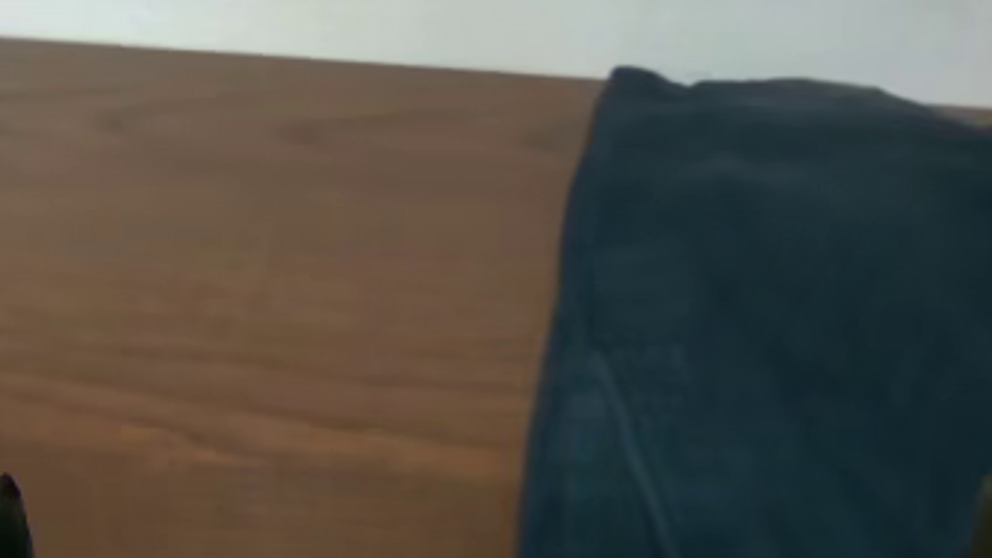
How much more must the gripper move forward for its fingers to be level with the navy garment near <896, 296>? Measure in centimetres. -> Roughly 26.0 centimetres
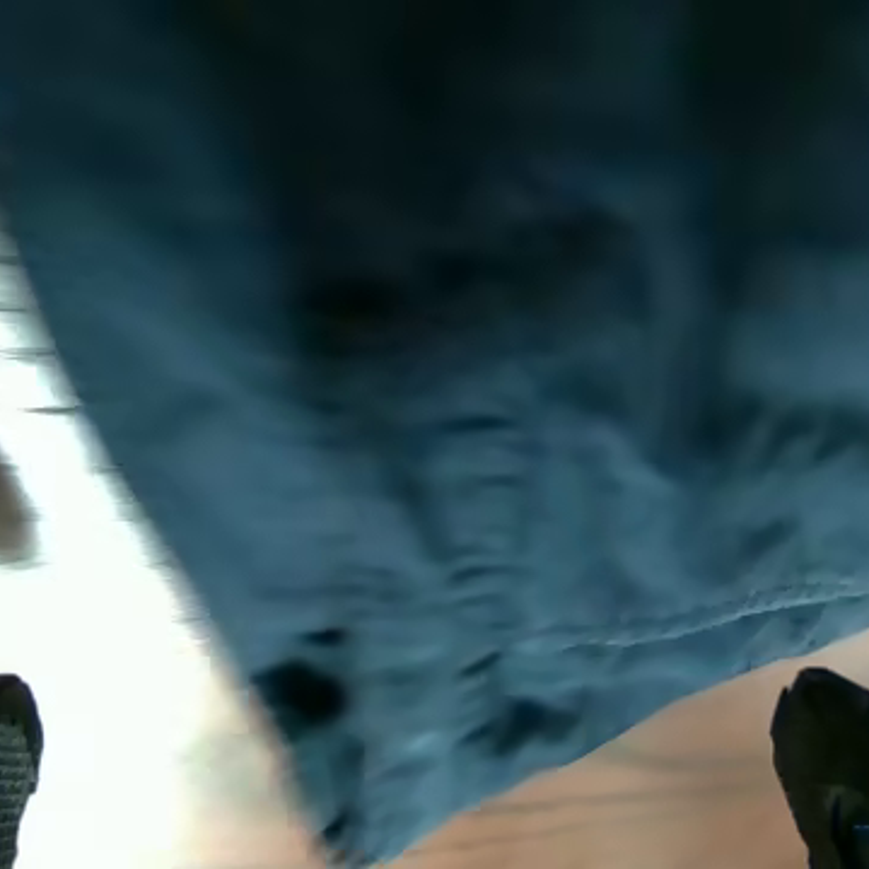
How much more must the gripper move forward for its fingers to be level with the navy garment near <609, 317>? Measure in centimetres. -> Roughly 4.0 centimetres
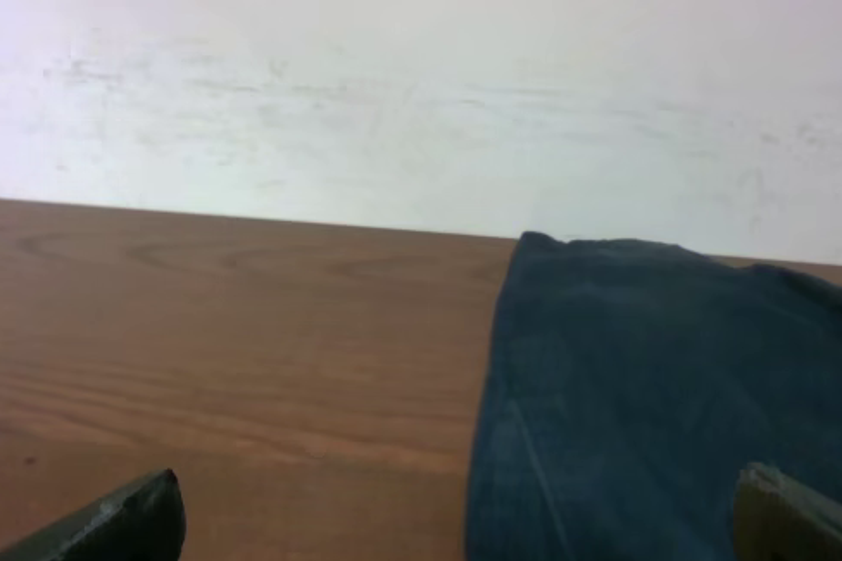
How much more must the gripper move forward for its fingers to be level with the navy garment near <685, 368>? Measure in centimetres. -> Roughly 25.8 centimetres
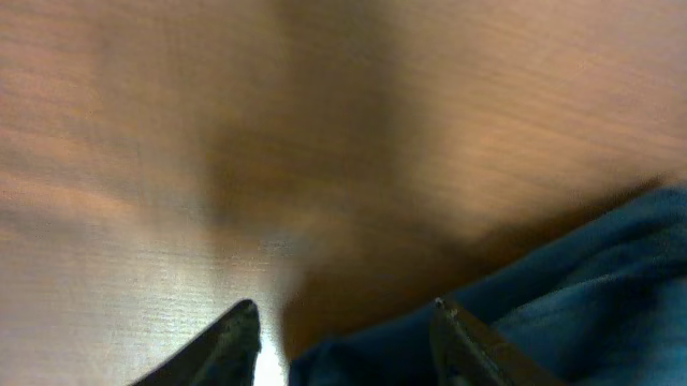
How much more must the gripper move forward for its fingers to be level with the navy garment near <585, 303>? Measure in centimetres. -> Roughly 4.3 centimetres
